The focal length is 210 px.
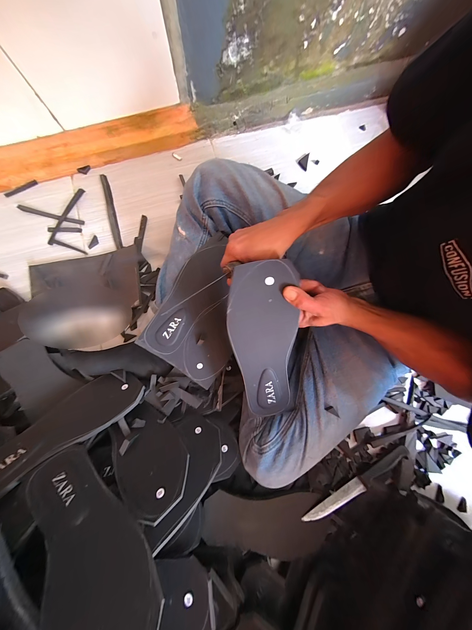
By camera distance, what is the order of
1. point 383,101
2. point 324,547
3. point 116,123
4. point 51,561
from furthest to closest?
point 383,101 → point 116,123 → point 324,547 → point 51,561

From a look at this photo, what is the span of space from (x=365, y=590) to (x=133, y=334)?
2.134 feet

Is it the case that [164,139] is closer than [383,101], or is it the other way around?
[164,139]

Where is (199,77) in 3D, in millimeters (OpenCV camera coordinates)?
(-91, -588, 511)

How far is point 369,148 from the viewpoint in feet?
0.951

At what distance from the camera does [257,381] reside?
321 millimetres

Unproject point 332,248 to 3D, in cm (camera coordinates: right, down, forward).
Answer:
(18.1, -12.4, 38.7)

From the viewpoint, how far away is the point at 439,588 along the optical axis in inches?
12.76

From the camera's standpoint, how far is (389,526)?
1.289ft

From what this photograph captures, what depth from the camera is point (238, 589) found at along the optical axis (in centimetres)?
34.6

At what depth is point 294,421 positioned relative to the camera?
34.1 centimetres

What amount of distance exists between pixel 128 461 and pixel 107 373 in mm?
171

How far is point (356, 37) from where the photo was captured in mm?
523

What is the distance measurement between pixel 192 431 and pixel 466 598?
1.550 feet

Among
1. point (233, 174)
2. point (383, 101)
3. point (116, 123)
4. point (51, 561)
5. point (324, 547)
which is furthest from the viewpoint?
point (383, 101)

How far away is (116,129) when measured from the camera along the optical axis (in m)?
0.540

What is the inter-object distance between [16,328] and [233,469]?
522 millimetres

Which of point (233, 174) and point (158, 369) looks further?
point (158, 369)

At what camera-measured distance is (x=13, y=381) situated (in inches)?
15.97

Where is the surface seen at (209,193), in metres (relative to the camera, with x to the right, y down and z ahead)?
(-0.047, -0.214, 0.362)

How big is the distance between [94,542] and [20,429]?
9.86 inches

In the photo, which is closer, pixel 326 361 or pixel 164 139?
pixel 326 361

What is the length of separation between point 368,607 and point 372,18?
121.8cm
